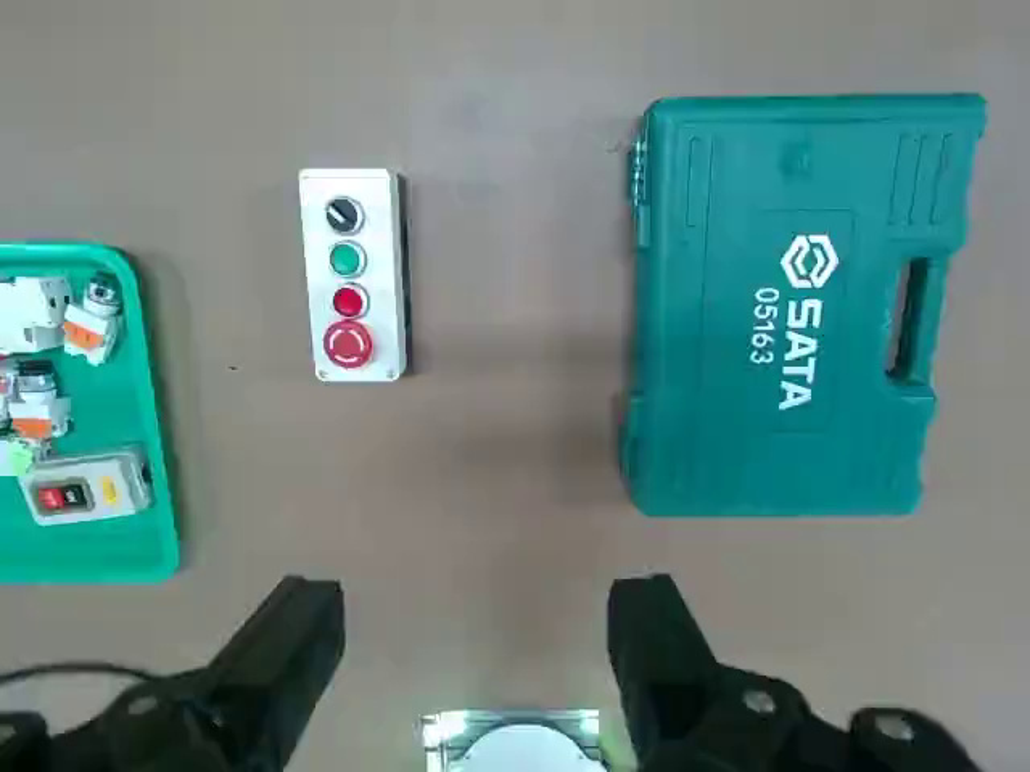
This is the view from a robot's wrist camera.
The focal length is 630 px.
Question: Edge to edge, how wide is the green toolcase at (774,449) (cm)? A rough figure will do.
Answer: ~26 centimetres

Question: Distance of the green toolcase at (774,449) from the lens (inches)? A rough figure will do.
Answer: ~21 inches

